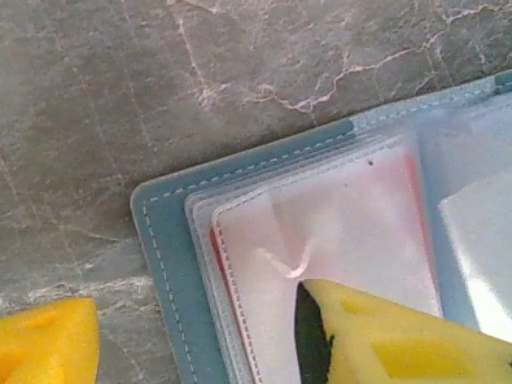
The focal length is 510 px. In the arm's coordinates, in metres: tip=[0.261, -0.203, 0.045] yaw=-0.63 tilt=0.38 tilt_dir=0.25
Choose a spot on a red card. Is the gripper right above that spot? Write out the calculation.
Red card: pixel (340, 241)
Going straight down, the gripper lands at: (162, 238)
Gap right in the picture: about 0.045 m
Gap up in the picture: about -0.004 m
Picture right, in the arm's axes = (cos(yaw), sin(yaw)) = (cos(-0.63), sin(-0.63)) = (0.808, -0.589)
Picture up, in the arm's axes = (-sin(yaw), cos(yaw)) = (0.589, 0.808)
Move = gap right * picture right + gap up * picture up = 0.045 * (0.808, -0.589) + (-0.004) * (0.589, 0.808) = (0.034, -0.030) m
Target = tip + move = (0.261, -0.203) + (0.034, -0.030) = (0.295, -0.233) m
Distance to move = sqrt(0.034^2 + (-0.030)^2) = 0.045 m
Lined up (within 0.02 m)? 0.045 >= 0.02, so no
